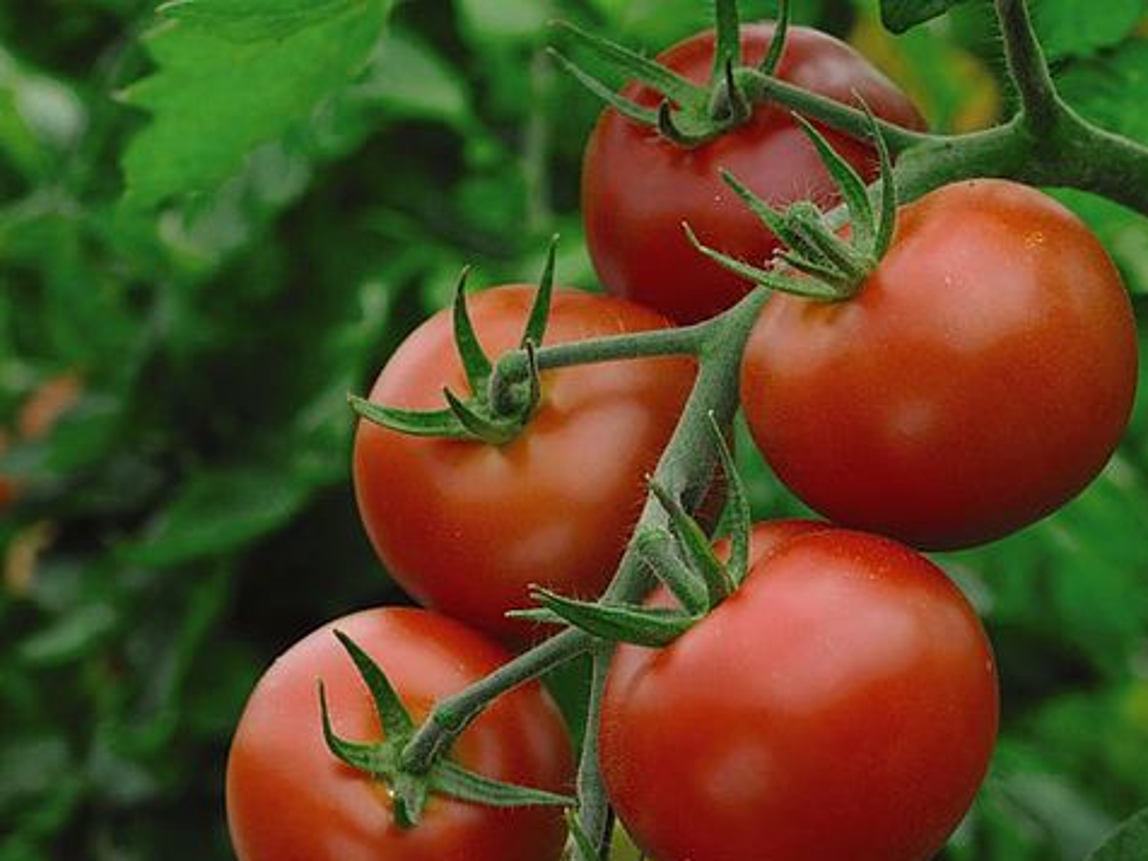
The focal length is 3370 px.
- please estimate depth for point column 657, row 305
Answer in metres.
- I'd estimate 0.634 metres.
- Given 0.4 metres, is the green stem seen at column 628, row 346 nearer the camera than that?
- No
